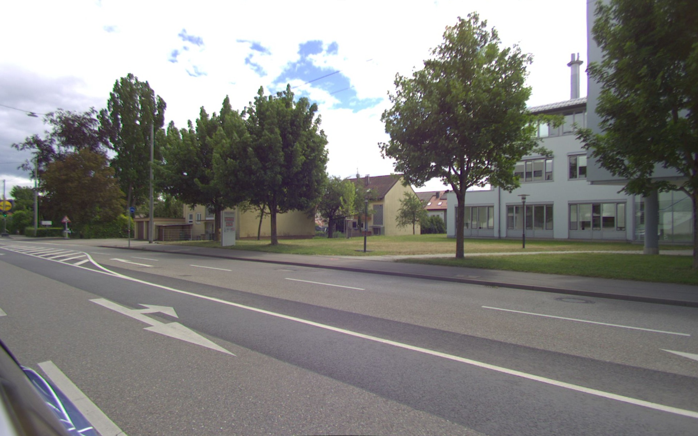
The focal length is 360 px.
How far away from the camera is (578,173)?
111 feet

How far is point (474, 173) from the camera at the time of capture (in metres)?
17.2

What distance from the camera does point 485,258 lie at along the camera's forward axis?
15306 millimetres

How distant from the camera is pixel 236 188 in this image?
70.3 feet

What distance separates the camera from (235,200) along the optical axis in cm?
2494

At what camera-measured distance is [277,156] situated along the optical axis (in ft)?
69.0

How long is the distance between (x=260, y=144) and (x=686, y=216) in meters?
27.7

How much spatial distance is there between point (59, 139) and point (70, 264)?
58.5 meters

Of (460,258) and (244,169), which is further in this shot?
(244,169)

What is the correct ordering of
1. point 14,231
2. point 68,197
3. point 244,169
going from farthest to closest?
point 14,231 → point 68,197 → point 244,169

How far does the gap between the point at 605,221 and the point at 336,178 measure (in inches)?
1053

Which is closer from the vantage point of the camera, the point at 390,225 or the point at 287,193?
the point at 287,193

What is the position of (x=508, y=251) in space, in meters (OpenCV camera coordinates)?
(8.58, 1.74, 18.83)

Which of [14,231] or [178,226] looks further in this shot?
[14,231]

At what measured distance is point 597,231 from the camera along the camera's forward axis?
28.1 m

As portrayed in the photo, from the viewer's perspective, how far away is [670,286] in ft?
29.5

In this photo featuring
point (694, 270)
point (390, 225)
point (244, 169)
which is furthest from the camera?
point (390, 225)

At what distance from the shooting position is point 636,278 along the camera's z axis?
400 inches

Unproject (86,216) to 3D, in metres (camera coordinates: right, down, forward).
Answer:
(-31.23, -0.03, 44.10)

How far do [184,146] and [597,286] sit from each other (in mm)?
25899

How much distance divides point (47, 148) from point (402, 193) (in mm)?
57985

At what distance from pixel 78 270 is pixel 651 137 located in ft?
61.1

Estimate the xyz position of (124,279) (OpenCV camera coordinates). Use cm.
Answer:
(-610, 170, 1008)
